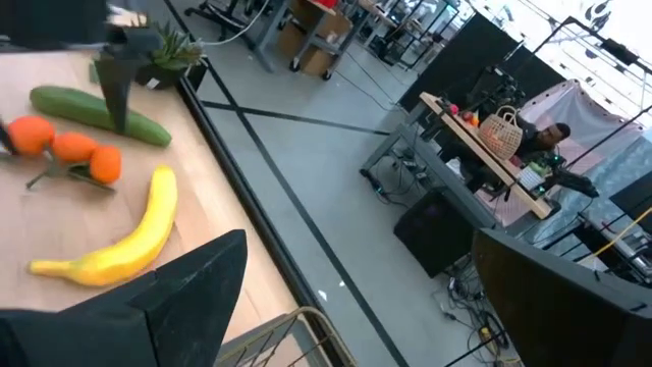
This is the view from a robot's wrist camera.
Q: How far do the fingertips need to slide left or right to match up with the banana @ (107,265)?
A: 8.7 in to the left
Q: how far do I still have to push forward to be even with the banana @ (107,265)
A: 6.6 in
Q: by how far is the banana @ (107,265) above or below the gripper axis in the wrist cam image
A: 4.9 in down
